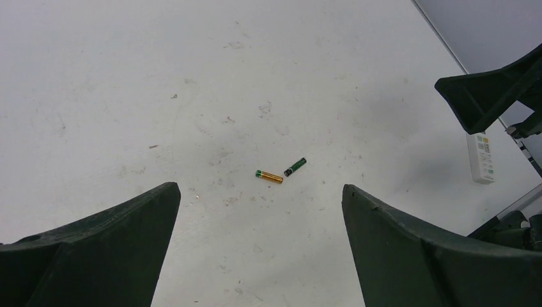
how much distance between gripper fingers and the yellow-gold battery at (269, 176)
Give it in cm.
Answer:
about 28.5cm
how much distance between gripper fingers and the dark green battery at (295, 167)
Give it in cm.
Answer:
about 30.6cm
